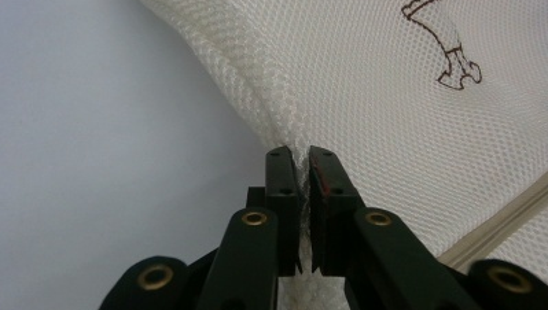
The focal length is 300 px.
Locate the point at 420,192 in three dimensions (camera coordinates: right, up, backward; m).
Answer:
(0.088, -0.023, -0.179)

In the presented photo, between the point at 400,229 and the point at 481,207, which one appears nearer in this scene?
the point at 400,229

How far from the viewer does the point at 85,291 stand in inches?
4.93

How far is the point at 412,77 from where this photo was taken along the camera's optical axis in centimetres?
20.8

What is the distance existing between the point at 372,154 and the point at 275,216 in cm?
12.4

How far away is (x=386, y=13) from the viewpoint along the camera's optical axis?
216mm

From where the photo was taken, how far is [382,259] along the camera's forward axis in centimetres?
6.0

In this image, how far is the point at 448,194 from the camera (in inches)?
7.18

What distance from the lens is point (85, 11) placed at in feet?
0.645

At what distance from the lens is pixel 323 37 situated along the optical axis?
0.643 ft

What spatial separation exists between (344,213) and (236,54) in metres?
0.085

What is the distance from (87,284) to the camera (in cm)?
12.7

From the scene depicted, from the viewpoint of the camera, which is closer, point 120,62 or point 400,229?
point 400,229

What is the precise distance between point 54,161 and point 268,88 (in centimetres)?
11.7

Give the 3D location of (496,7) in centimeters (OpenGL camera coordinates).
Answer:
(18.5, 12.3, -25.0)

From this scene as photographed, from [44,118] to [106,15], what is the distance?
0.085 m

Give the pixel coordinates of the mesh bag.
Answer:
[389,93]

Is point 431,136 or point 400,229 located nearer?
point 400,229
